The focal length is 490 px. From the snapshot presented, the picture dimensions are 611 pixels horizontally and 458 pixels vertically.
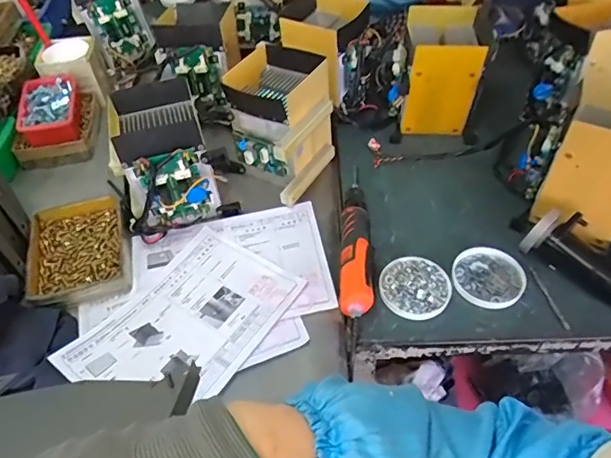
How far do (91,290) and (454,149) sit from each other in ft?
2.24

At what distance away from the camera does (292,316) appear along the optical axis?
672mm

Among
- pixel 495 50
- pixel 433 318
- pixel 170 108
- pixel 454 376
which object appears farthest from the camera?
pixel 495 50

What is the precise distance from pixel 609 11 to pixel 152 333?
123.2 centimetres

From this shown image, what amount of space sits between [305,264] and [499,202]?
0.37m

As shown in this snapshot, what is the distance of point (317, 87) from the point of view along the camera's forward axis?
0.80 meters

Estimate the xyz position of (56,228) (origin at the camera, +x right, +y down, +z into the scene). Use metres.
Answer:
(-0.415, -0.001, 0.812)

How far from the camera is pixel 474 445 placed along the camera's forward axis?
0.30m

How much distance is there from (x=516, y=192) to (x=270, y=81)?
1.566 feet

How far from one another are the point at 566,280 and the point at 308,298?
385 millimetres

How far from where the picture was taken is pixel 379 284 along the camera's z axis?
0.71m

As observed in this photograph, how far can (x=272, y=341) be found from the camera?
64.9cm

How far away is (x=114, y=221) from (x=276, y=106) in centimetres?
33.1

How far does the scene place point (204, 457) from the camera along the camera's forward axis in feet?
0.75

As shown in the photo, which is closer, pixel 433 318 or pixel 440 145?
pixel 433 318

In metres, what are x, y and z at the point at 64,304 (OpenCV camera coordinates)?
(-0.350, 0.109, 0.706)

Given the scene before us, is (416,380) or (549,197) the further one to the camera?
(416,380)

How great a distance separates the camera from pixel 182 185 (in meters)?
0.75

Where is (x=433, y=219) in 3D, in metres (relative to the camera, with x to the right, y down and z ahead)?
(0.218, -0.017, 0.834)

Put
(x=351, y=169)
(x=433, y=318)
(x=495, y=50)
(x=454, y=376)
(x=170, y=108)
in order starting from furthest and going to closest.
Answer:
(x=495, y=50), (x=454, y=376), (x=351, y=169), (x=170, y=108), (x=433, y=318)

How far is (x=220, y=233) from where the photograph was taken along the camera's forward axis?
31.21 inches

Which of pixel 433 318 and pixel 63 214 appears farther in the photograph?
pixel 63 214

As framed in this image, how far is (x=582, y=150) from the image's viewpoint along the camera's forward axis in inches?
26.94
